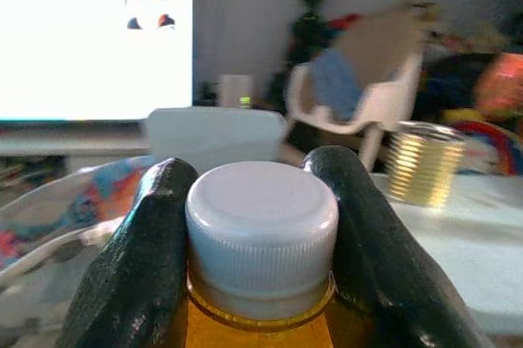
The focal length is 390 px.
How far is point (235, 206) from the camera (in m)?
0.069
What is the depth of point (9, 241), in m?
1.078
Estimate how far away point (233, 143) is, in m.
0.998
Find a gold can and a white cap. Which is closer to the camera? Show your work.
Gold can: at (427, 151), depth ≈ 87.5 cm
White cap: at (261, 218), depth ≈ 6.5 cm
Depths: 6.5 < 87.5
Answer: white cap
